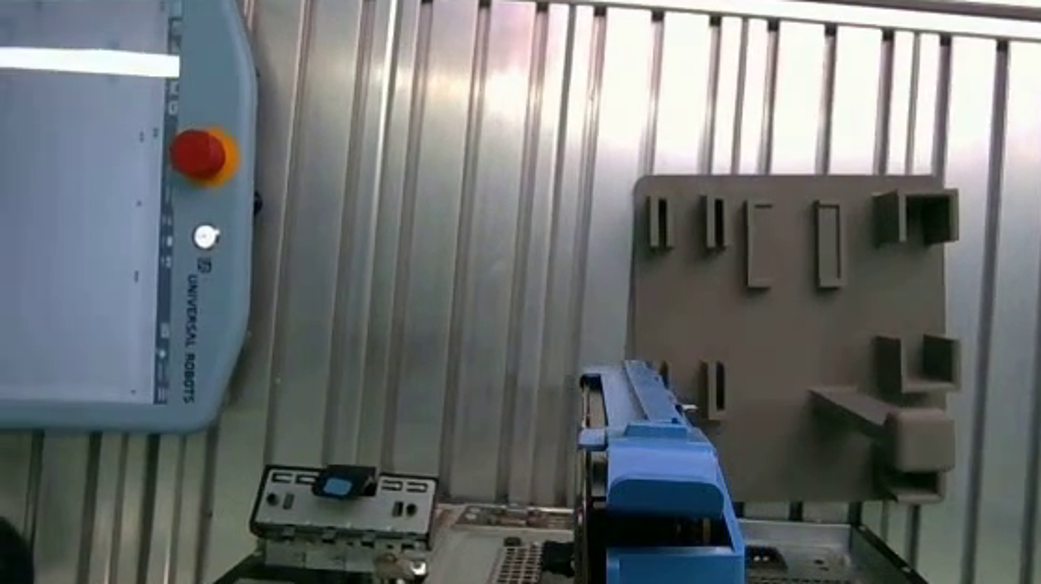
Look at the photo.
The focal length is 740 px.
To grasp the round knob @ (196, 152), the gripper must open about 3.0 cm.
